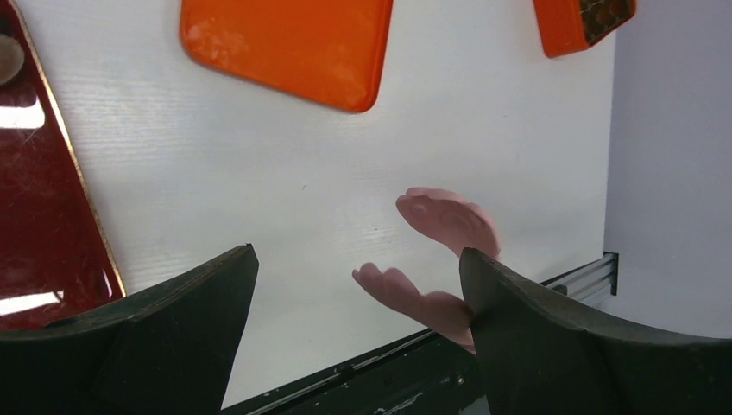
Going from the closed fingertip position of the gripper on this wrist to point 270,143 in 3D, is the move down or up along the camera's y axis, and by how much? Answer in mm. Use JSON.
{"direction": "up", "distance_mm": 79}

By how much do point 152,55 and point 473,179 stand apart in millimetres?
384

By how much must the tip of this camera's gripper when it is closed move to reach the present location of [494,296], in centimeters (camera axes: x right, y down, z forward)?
(4.1, 0.8, -4.1)

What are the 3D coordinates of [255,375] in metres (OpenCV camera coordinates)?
(-0.109, 0.155, 0.353)

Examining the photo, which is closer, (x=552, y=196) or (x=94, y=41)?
(x=94, y=41)

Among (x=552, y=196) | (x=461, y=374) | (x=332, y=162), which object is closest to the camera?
(x=332, y=162)

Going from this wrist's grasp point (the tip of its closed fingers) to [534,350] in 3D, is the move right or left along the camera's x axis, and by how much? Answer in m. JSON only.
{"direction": "right", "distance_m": 0.041}

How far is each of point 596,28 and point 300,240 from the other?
0.549m

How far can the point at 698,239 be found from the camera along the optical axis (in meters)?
0.666

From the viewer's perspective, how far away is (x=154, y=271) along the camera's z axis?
0.295 metres

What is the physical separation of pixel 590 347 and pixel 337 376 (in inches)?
15.30

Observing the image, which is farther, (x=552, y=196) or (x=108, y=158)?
(x=552, y=196)

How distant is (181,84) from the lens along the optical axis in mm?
293

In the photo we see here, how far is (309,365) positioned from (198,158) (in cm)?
23.1

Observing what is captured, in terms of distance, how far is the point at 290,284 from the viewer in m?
0.364

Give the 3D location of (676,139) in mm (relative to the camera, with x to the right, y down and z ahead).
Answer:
(554, -131, 673)

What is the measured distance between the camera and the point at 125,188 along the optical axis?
27.8 cm

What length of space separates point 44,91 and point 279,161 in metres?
0.168

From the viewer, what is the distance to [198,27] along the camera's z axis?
294 millimetres

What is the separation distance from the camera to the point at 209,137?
30.9cm

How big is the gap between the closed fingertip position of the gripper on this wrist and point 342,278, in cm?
25.6

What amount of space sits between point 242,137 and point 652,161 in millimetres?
752

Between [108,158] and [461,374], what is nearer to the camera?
[108,158]

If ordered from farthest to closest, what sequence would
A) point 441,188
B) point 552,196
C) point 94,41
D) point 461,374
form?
point 552,196 > point 461,374 > point 441,188 > point 94,41

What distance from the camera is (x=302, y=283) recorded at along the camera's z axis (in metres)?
0.372

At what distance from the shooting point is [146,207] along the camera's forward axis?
11.32 inches

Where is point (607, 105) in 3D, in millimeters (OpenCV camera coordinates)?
(449, -201, 706)
